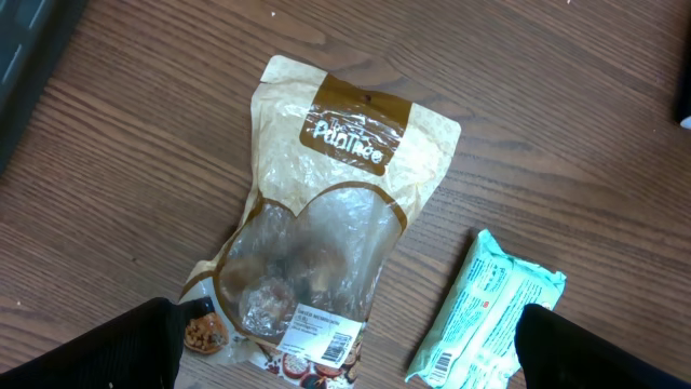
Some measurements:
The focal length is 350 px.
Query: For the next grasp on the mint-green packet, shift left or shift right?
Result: right
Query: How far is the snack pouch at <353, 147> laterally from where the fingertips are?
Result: right: 0.5 centimetres
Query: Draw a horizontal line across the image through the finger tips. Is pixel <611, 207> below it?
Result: no
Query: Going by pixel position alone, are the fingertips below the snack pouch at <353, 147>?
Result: yes
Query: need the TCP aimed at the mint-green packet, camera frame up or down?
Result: down
